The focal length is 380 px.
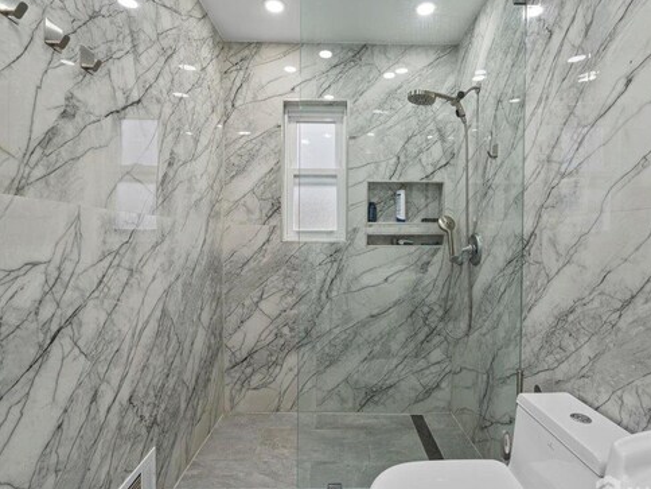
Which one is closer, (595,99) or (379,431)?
(595,99)

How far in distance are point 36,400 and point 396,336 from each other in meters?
1.29

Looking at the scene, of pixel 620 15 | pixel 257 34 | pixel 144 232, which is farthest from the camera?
pixel 257 34

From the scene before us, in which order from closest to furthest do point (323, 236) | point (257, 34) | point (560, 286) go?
1. point (560, 286)
2. point (323, 236)
3. point (257, 34)

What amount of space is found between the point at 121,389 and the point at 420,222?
4.57 feet

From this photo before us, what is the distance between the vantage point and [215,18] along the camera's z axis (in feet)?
8.01

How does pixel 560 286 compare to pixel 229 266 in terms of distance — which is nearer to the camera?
pixel 560 286

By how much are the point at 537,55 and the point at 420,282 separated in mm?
1061

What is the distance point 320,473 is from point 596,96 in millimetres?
1779

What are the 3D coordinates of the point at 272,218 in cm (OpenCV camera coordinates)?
(-37, -18, 273)

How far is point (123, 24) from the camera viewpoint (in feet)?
4.76

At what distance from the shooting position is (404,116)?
1.74m

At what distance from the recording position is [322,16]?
1.75 meters

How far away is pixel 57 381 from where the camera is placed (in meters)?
1.10

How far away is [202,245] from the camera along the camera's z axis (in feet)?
7.67

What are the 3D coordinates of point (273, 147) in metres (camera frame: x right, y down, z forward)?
(-0.36, -0.69, 2.73)

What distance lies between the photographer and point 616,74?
1048 millimetres

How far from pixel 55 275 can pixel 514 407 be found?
1.74 meters

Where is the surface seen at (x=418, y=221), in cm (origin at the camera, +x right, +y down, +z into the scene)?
(45, -11, 179)

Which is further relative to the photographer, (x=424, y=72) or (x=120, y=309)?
(x=424, y=72)

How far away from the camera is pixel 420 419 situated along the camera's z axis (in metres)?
1.77

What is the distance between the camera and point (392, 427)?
1.76 m

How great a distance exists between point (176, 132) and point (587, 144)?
5.85 ft
